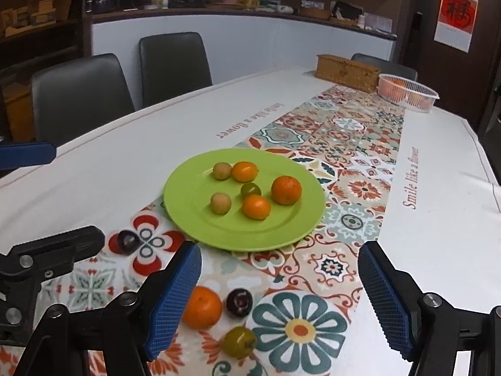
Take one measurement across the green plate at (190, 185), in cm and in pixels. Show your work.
Physical span ≈ 21.4 cm
Edge pixels: (163, 200), (325, 200)
Span in pixels = 325 − 163 = 162 px
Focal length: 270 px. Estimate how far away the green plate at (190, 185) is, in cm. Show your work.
Distance = focal length × physical span ÷ span in pixels = 270 × 21.4 ÷ 162 = 35.7 cm
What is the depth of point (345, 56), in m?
1.89
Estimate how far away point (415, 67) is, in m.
2.07
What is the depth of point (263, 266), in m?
0.29
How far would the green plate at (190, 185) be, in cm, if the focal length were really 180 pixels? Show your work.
Distance = focal length × physical span ÷ span in pixels = 180 × 21.4 ÷ 162 = 23.8 cm
